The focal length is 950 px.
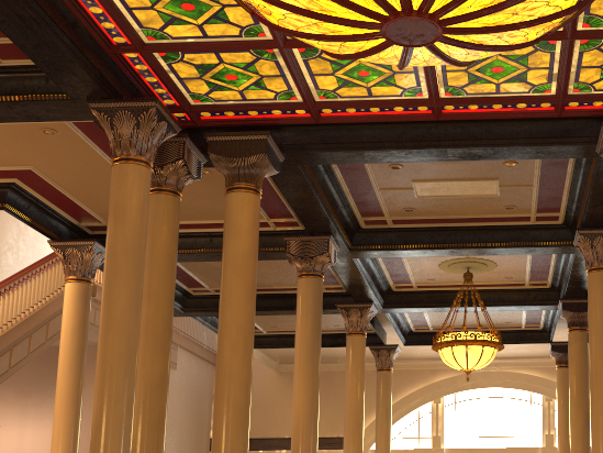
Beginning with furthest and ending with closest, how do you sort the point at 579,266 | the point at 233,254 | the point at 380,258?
the point at 380,258
the point at 579,266
the point at 233,254

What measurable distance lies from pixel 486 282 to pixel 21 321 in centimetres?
767

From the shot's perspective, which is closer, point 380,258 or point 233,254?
point 233,254

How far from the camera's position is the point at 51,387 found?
20497 mm

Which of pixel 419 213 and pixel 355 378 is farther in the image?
pixel 355 378

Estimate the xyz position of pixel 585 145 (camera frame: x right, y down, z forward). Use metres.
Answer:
(2.94, -0.86, 9.77)

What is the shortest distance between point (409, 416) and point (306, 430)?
12.9m

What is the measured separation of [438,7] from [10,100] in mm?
4550

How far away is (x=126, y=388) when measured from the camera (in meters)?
8.75

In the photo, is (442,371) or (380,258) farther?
(442,371)

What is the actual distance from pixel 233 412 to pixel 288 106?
3088 millimetres

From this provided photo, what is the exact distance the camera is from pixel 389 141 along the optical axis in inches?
400

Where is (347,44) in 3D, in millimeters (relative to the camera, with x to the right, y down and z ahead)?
(362, -1398, 7666)

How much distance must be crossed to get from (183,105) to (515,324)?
1185 centimetres

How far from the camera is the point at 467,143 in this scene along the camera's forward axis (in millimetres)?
10010

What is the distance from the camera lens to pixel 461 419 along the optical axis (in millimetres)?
24502

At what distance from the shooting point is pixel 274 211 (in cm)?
1328

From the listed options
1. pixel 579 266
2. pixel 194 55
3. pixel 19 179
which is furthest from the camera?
pixel 579 266

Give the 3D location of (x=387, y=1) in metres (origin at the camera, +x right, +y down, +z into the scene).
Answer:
(0.60, -1.56, 6.90)

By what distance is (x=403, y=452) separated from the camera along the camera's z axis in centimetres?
2442

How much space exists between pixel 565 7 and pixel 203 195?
6.49 meters

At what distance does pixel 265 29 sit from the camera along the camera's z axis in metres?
8.55

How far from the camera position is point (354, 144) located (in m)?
10.3
